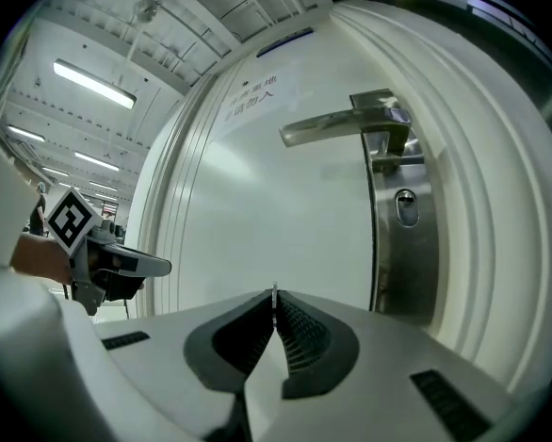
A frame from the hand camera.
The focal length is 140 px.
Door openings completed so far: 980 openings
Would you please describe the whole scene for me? A gripper with dark, ridged fingers points towards a closed white door with a metal lever and lock plate. On the left, a hand is near another device that carries a black-and-white square marker. Behind it, rows of bright lights hang below a white ceiling.
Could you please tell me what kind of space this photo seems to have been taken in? An indoor industrial or workshop-like space
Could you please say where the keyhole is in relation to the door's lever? Below the lever, on the same metal plate
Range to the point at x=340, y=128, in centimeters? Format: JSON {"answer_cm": 12.0}
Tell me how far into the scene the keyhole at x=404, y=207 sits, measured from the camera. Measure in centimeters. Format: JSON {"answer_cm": 12.1}
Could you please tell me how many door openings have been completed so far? So far, 980 door openings have been completed.
